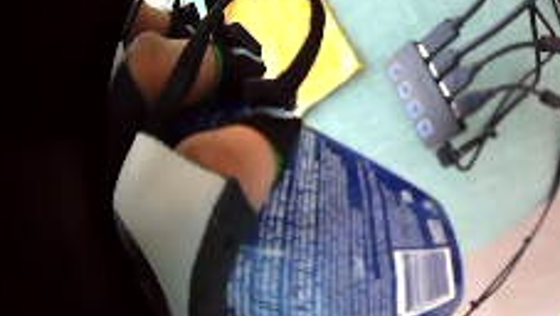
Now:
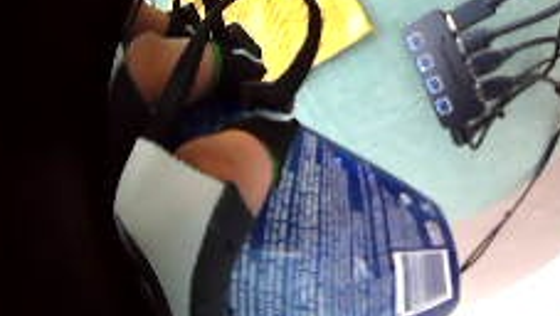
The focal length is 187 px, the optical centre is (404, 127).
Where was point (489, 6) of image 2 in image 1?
[453, 28]
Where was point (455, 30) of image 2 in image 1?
[427, 56]
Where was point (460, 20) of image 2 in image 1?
[431, 47]
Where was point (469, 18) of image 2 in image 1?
[439, 43]
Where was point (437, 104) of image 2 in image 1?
[420, 127]
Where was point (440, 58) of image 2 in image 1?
[417, 83]
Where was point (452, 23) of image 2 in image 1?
[424, 50]
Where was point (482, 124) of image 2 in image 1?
[472, 145]
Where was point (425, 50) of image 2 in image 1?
[404, 78]
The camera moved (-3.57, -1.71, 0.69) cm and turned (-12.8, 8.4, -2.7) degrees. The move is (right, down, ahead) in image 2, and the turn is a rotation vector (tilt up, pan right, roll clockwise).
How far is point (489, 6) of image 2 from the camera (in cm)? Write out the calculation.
In image 1: (453, 28)
Lens distortion: too large to triangulate
Depth ≈ 10.5 cm
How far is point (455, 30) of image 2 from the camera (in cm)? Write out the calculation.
In image 1: (427, 56)
Lens distortion: too large to triangulate
Depth ≈ 12.3 cm
